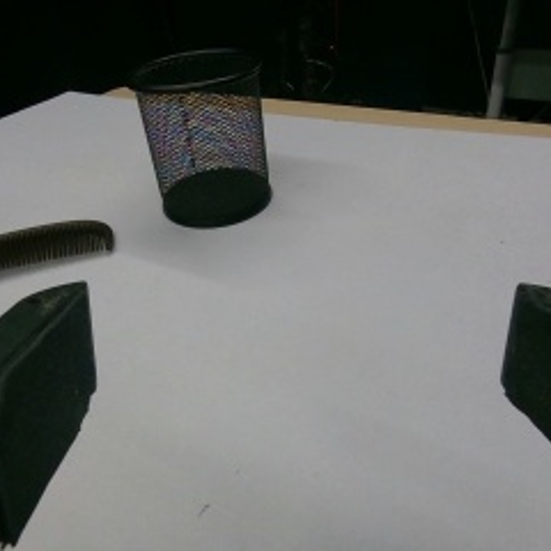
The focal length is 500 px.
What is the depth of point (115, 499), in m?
0.193
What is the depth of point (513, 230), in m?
0.307
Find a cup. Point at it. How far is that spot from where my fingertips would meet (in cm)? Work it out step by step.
Where the fingertips would meet: at (293, 303), depth ≈ 11.2 cm
Cup: at (196, 86), depth ≈ 29.0 cm
Ahead = object depth − fingertip depth = 29.0 − 11.2 = 17.8 cm
Right of the fingertips ≈ -4.2 cm
Down from the fingertips ≈ -11.6 cm
Straight-line distance = √(ahead² + right² + down²) = √(17.8² + (-4.2)² + (-11.6)²) = 21.7 cm
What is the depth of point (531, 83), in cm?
147.7
